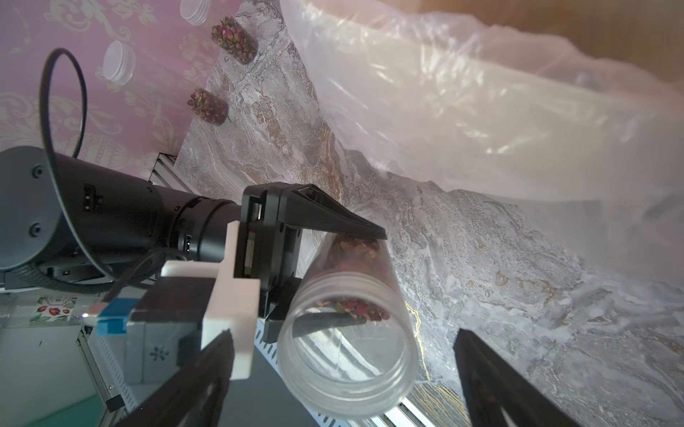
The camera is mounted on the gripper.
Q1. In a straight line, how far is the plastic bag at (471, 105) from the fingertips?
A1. 9.2 cm

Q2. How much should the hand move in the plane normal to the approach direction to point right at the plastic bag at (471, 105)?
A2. 3.9 cm to the right, then 8.2 cm up

